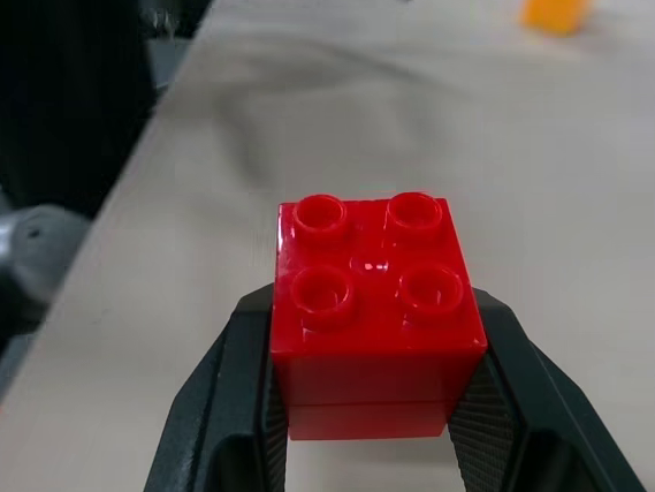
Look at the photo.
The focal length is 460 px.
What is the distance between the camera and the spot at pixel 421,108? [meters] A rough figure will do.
0.23m.

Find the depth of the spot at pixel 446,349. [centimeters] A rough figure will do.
7cm.

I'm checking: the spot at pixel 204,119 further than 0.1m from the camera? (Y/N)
Y.

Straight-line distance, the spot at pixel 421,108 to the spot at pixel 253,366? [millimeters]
191mm.

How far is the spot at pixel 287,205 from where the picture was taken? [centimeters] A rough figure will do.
8cm.

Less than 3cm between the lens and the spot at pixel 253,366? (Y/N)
N.

